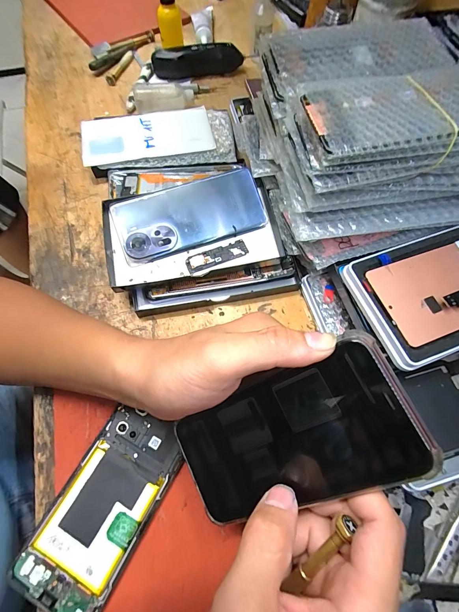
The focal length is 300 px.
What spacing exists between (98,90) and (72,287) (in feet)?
1.134

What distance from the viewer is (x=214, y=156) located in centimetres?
38.2

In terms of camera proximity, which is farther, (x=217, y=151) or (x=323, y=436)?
(x=217, y=151)

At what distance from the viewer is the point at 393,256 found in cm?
26.6

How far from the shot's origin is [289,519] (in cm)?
15.5

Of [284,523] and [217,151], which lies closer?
[284,523]

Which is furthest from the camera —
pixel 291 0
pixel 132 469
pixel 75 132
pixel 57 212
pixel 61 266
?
pixel 291 0

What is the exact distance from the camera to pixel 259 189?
347 millimetres

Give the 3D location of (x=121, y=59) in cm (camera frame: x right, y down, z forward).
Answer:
(-17.0, -38.7, 47.2)

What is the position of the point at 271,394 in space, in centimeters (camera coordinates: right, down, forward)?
(2.5, 5.4, 18.3)

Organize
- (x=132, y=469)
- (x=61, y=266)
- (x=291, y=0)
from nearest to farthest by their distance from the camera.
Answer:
1. (x=132, y=469)
2. (x=61, y=266)
3. (x=291, y=0)

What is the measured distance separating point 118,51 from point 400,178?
0.489m

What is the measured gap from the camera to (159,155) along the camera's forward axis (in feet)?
1.244

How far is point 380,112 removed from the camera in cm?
23.2

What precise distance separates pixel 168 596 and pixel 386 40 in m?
0.503

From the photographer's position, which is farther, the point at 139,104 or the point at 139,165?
the point at 139,104

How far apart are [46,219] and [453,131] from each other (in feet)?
1.359

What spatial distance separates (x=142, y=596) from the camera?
21.9cm

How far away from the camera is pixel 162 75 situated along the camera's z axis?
0.466 metres

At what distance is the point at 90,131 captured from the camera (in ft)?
1.268

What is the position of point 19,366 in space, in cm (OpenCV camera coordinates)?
(-16.1, 4.7, 23.1)

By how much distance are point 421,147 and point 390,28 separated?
6.15 inches

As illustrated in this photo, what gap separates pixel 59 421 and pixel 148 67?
20.03 inches
